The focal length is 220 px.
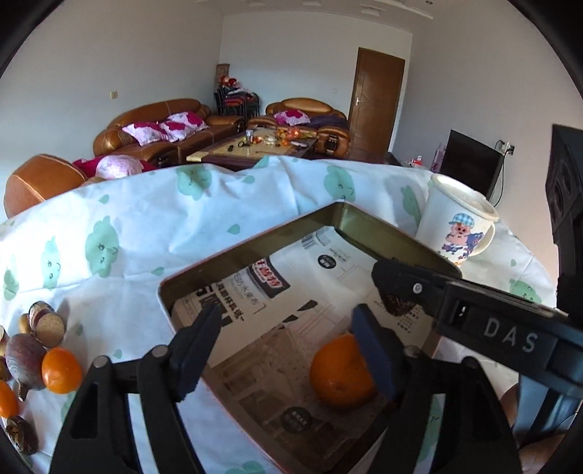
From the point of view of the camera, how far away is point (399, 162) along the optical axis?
330.6 centimetres

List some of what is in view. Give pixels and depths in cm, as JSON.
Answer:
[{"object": "cloud-print tablecloth", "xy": [146, 226], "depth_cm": 19.4}, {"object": "orange", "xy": [341, 376], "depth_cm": 10.4}]

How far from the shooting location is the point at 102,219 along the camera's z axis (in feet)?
0.573

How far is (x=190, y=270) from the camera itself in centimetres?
14.1

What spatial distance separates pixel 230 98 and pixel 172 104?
1191 millimetres

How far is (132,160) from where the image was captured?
39.48 inches

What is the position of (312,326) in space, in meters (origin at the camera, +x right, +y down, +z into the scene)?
(0.020, 0.058, 0.159)

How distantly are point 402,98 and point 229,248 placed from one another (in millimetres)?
4614

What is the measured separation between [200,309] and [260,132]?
2251 millimetres

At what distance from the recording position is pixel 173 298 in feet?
0.464

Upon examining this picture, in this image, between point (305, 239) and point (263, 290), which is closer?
point (263, 290)

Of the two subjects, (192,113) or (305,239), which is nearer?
(305,239)

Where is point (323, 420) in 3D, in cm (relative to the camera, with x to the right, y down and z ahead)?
(2.3, 10.3, 10.4)

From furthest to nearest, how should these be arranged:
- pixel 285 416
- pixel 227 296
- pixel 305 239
pixel 305 239 > pixel 227 296 > pixel 285 416

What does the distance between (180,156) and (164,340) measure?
221.1 cm

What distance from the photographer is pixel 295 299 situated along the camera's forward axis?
0.178 metres

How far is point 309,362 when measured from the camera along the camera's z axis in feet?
0.447

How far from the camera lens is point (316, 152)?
3.010 metres
